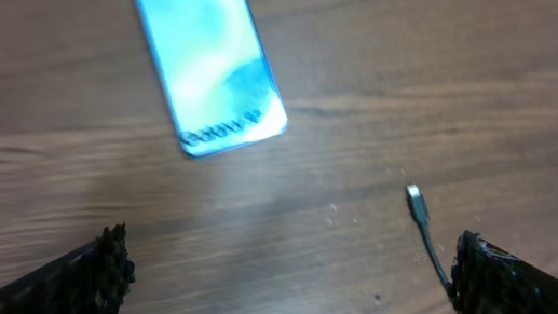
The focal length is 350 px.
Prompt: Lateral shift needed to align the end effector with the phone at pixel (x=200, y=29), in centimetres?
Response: Left: 6.5 cm

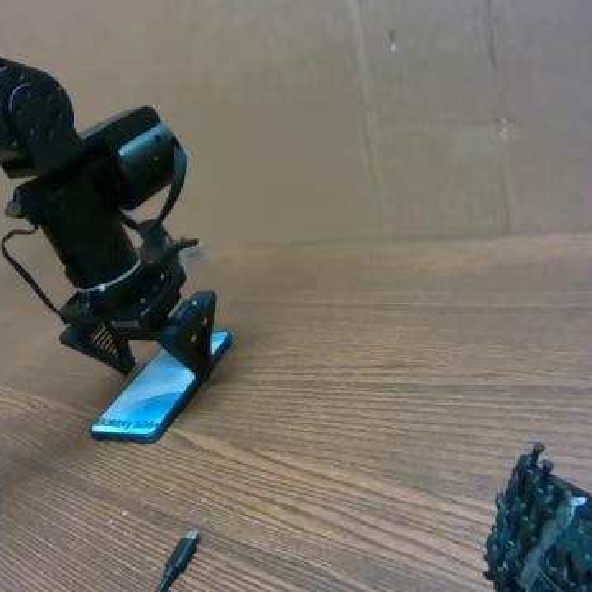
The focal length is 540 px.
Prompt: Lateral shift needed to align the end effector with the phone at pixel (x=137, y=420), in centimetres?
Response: Left: 9.6 cm

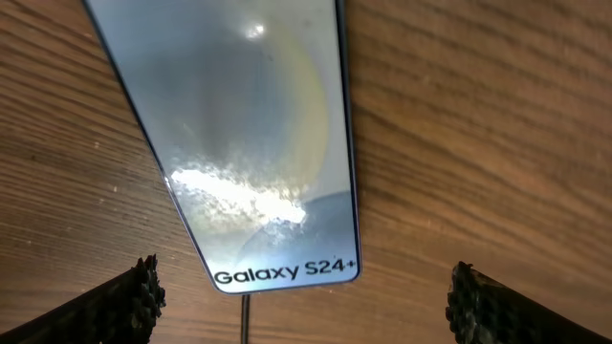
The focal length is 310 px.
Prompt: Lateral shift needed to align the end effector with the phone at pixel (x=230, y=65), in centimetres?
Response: Left: 2.3 cm

